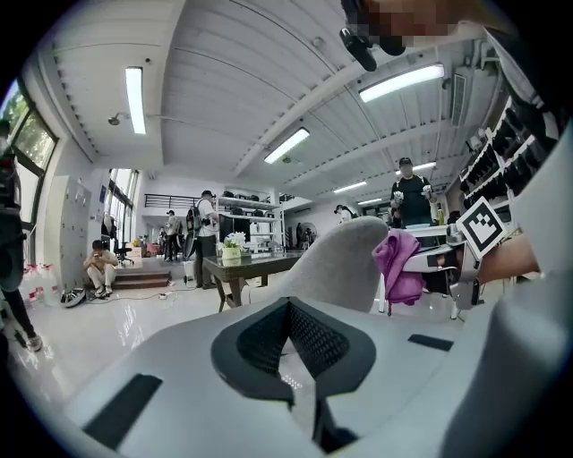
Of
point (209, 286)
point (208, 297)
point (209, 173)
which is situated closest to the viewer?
point (208, 297)

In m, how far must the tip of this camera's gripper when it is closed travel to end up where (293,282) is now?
0.15

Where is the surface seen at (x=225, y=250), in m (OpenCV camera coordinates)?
(-0.415, 0.139, 0.879)

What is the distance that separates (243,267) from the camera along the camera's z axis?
576mm

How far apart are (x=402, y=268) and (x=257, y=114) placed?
2773mm

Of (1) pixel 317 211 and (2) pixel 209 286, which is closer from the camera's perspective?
(2) pixel 209 286

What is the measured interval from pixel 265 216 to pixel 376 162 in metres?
3.75

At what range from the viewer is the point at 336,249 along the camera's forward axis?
0.23 meters

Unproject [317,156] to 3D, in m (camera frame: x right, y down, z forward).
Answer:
(0.835, -1.959, 3.286)

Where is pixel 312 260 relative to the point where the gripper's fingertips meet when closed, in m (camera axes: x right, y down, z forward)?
(0.041, 0.003, 0.129)

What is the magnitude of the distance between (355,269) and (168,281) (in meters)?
3.21

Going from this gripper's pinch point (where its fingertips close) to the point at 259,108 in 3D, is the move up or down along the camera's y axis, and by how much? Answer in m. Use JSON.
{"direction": "up", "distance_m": 2.058}

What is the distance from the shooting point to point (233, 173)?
3725mm

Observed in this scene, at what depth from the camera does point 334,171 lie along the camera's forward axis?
159.98 inches

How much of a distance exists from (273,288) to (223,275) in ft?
1.18

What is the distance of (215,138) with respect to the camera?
2.31 metres

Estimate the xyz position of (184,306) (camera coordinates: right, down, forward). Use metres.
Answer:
(-1.282, 0.976, 1.353)

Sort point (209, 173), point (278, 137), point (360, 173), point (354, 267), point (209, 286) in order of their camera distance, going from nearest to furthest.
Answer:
point (354, 267) → point (209, 286) → point (278, 137) → point (209, 173) → point (360, 173)

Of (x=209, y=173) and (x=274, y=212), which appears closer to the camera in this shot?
(x=209, y=173)

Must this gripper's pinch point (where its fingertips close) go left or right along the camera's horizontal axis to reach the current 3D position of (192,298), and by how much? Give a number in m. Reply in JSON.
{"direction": "left", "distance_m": 1.376}

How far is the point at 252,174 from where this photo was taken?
411.1 cm

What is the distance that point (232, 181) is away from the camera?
3761 millimetres

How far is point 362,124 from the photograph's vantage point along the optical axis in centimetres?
208.7

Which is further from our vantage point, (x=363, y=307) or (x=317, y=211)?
(x=317, y=211)

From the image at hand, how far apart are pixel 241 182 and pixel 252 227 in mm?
2172

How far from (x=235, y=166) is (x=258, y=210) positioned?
1428 mm

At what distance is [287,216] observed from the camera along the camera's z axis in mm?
6151
